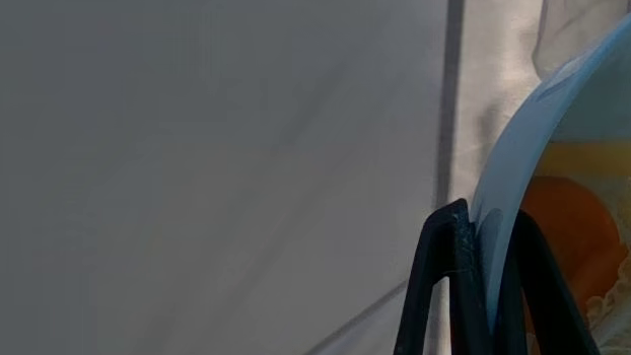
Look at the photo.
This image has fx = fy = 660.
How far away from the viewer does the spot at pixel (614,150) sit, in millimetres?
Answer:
144 millimeters.
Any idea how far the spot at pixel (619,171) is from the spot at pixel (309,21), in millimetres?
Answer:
197 millimeters.
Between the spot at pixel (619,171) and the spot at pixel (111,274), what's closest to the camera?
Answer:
The spot at pixel (619,171).
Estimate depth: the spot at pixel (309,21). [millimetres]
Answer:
313 millimeters.
